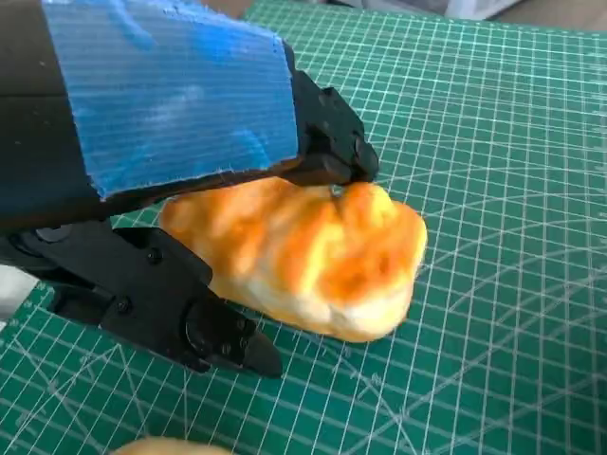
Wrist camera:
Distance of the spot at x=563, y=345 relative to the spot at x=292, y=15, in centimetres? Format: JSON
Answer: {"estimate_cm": 27.9}
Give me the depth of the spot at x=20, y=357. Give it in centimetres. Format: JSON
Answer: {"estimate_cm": 16.4}
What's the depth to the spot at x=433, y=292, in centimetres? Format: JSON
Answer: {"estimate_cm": 16.1}
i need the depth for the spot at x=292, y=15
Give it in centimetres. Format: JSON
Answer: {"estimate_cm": 28.8}
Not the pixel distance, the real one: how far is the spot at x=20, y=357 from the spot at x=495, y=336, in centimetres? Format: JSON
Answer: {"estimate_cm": 20.5}
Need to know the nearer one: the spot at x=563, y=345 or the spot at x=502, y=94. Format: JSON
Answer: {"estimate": "spot at x=563, y=345"}
